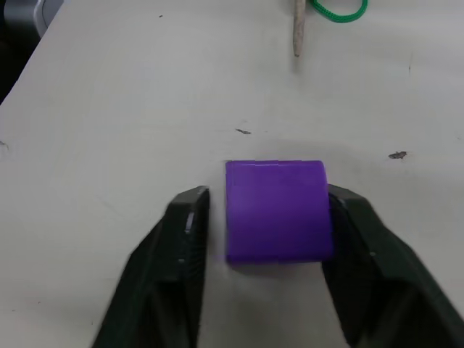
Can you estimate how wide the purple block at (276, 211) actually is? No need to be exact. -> I'd put it at 0.03 metres.
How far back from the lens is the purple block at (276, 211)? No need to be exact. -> 0.08 metres from the camera.
